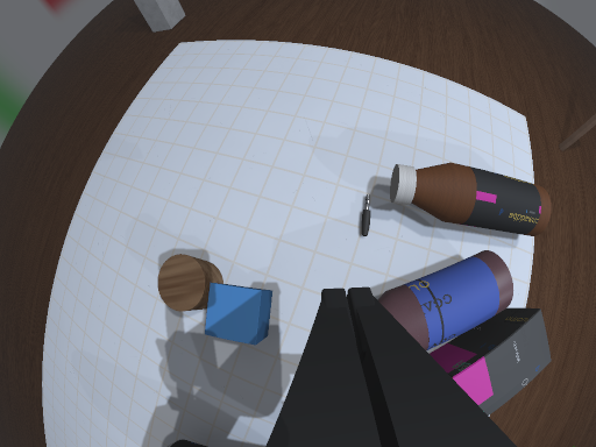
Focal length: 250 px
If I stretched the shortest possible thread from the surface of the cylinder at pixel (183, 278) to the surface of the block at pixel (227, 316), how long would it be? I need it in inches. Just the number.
0.2
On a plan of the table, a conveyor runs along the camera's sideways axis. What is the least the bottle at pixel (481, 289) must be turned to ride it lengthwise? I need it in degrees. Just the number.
16
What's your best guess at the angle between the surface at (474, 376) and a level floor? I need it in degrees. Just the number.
0
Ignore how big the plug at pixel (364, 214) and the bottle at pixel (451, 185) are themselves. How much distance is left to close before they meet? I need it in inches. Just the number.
0.6
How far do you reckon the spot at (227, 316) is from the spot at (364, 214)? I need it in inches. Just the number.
5.0
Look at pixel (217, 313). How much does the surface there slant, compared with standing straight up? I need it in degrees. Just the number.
90
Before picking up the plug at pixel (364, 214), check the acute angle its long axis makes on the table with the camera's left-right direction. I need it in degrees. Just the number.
81
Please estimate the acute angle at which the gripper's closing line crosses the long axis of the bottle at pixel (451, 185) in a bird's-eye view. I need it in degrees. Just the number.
10
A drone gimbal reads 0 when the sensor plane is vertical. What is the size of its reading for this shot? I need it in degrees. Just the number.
74
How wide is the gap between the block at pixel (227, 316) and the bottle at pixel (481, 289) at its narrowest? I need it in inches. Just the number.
2.0
